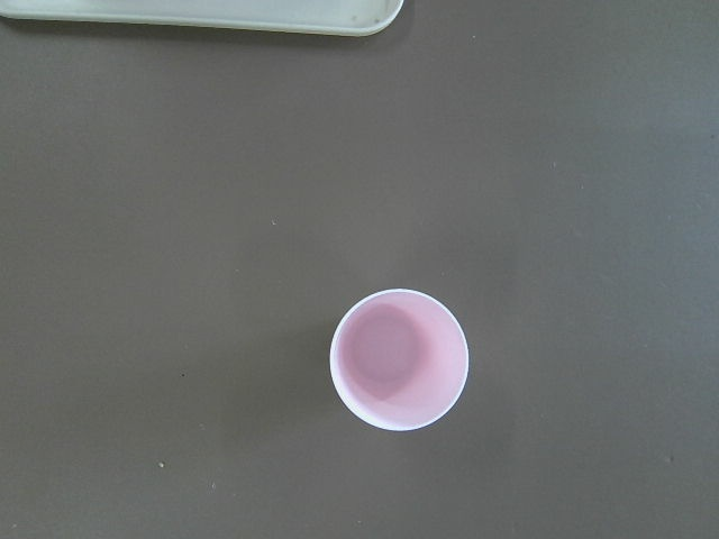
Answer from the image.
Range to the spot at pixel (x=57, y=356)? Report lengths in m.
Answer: 0.349 meters
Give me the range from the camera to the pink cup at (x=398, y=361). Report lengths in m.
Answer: 0.365 meters
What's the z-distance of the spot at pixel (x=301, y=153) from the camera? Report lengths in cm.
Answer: 37.1 centimeters
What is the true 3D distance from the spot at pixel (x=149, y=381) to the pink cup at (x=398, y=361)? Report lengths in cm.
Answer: 16.9 centimeters
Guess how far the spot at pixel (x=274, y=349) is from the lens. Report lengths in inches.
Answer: 14.2 inches
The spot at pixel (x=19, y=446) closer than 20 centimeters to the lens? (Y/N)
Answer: N
